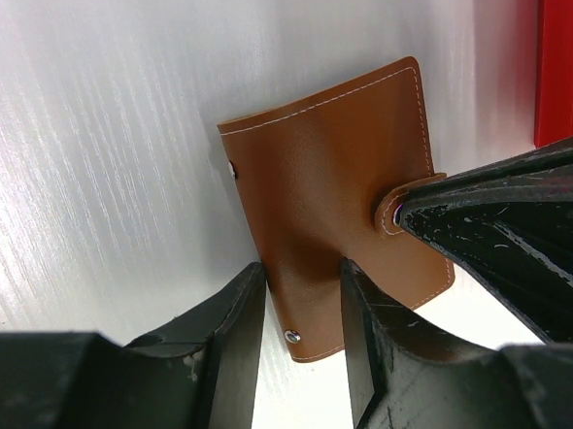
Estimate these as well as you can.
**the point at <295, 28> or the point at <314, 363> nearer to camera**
point at <295, 28>

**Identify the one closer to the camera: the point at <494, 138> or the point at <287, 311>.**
point at <287, 311>

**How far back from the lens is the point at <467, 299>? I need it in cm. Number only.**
19.8

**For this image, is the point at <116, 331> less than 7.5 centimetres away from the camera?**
nope

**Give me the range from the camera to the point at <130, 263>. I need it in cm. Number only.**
13.4

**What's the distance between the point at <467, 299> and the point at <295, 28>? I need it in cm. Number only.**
15.9

